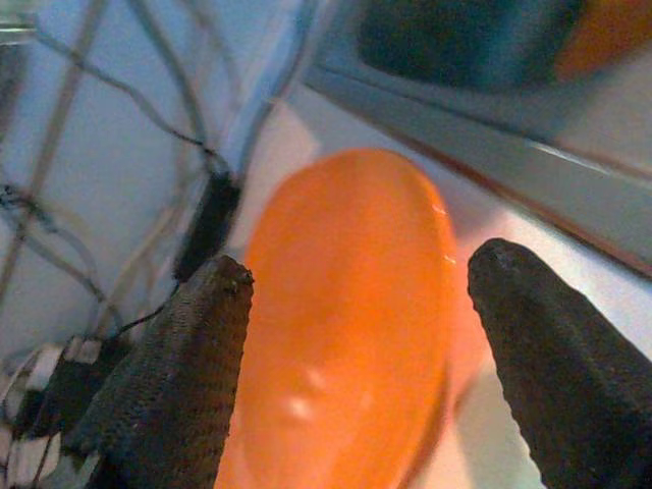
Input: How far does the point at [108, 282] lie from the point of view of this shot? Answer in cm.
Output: 53.5 cm
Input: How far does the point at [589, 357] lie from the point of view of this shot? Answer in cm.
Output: 6.3 cm
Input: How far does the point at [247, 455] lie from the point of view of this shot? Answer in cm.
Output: 24.2 cm
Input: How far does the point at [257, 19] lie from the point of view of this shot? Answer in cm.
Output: 44.9 cm
